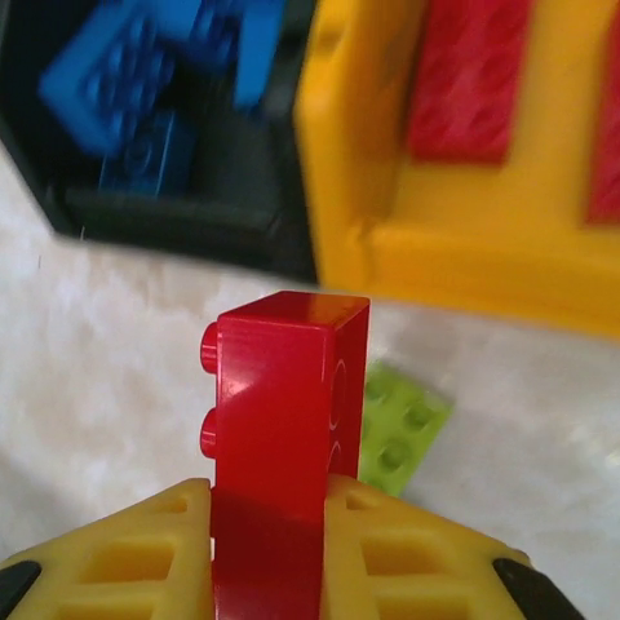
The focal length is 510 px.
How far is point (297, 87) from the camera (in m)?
0.124
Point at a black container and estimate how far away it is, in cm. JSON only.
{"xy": [242, 209], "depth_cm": 16.7}
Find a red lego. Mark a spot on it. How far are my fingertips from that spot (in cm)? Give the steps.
Where the fingertips would meet: at (262, 507), depth ≈ 9.3 cm
Red lego: at (466, 87), depth ≈ 16.2 cm
Forward = object depth − fingertip depth = 16.2 − 9.3 = 6.9 cm
Right of the fingertips ≈ 6.6 cm
Down from the fingertips ≈ -10.9 cm
Straight-line distance = √(forward² + right² + down²) = √(6.9² + 6.6² + (-10.9)²) = 14.5 cm
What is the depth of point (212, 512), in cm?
7.7
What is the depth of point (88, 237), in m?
0.207
